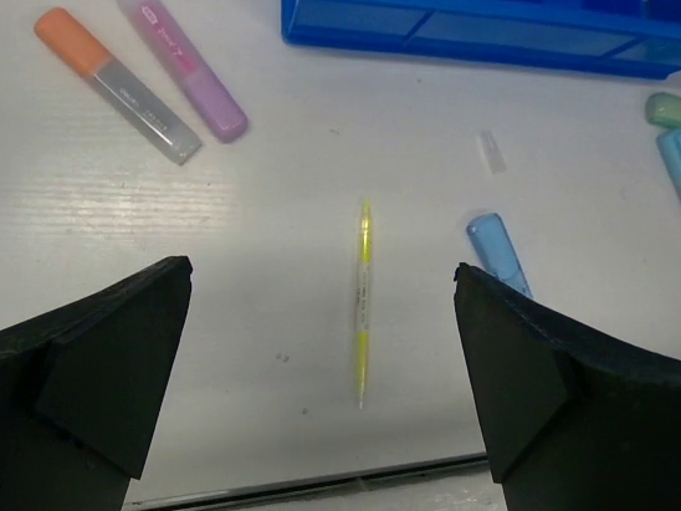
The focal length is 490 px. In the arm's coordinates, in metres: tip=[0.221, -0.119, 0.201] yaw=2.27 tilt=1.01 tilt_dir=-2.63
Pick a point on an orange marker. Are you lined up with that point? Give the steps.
Orange marker: pixel (63, 35)
Where the gripper would land if lowered straight down: (253, 269)
Error right in the image ≈ -0.118 m
Error up in the image ≈ 0.139 m
Image right, in the arm's axes = (cos(yaw), sin(yaw)) = (cos(2.27), sin(2.27)) = (-0.644, 0.765)
Image up, in the arm's axes = (-sin(yaw), cos(yaw)) = (-0.765, -0.644)
Move = error right × image right + error up × image up = -0.118 × (-0.644, 0.765) + 0.139 × (-0.765, -0.644) = (-0.030, -0.180) m
Goal = tip + move = (0.221, -0.119) + (-0.030, -0.180) = (0.191, -0.299) m
Distance to move = √((-0.030)² + (-0.180)²) = 0.182 m
Lined up (within 0.02 m)? 0.182 ≥ 0.02, so no
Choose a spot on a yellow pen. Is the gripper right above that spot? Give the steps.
Yellow pen: pixel (365, 230)
Where the gripper would land if lowered straight down: (253, 269)
Error right in the image ≈ 0.078 m
Error up in the image ≈ 0.027 m
Image right, in the arm's axes = (cos(yaw), sin(yaw)) = (cos(2.27), sin(2.27)) = (-0.644, 0.765)
Image up, in the arm's axes = (-sin(yaw), cos(yaw)) = (-0.765, -0.644)
Move = error right × image right + error up × image up = 0.078 × (-0.644, 0.765) + 0.027 × (-0.765, -0.644) = (-0.071, 0.042) m
Goal = tip + move = (0.221, -0.119) + (-0.071, 0.042) = (0.150, -0.077) m
Distance to move = √((-0.071)² + 0.042²) = 0.082 m
Lined up (within 0.02 m)? 0.082 ≥ 0.02, so no
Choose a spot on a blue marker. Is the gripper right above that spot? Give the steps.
Blue marker: pixel (486, 231)
Where the gripper would land if lowered straight down: (253, 269)
Error right in the image ≈ 0.166 m
Error up in the image ≈ 0.028 m
Image right, in the arm's axes = (cos(yaw), sin(yaw)) = (cos(2.27), sin(2.27)) = (-0.644, 0.765)
Image up, in the arm's axes = (-sin(yaw), cos(yaw)) = (-0.765, -0.644)
Move = error right × image right + error up × image up = 0.166 × (-0.644, 0.765) + 0.028 × (-0.765, -0.644) = (-0.128, 0.109) m
Goal = tip + move = (0.221, -0.119) + (-0.128, 0.109) = (0.093, -0.010) m
Distance to move = √((-0.128)² + 0.109²) = 0.168 m
Lined up (within 0.02 m)? 0.168 ≥ 0.02, so no
